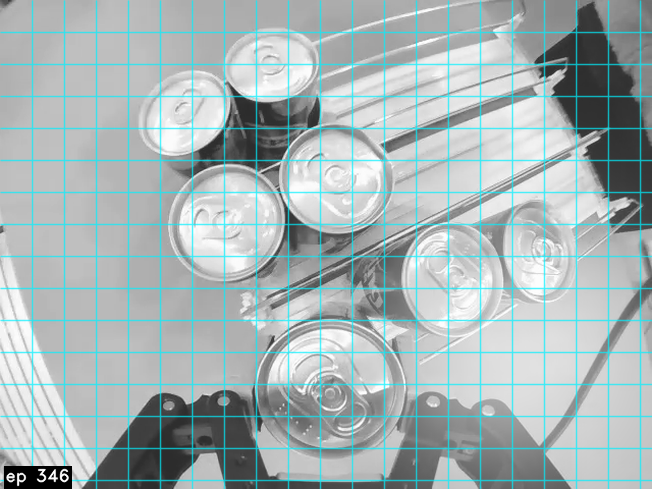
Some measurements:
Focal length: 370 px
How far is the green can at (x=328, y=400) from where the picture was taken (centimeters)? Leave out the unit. 11.1
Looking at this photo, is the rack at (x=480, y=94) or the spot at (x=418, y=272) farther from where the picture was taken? rack at (x=480, y=94)
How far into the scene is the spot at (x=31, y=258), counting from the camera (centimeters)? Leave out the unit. 28.3
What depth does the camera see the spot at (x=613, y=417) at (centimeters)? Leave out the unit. 29.6
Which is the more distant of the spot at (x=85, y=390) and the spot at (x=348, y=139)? spot at (x=85, y=390)
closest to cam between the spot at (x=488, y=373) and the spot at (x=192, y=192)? spot at (x=192, y=192)
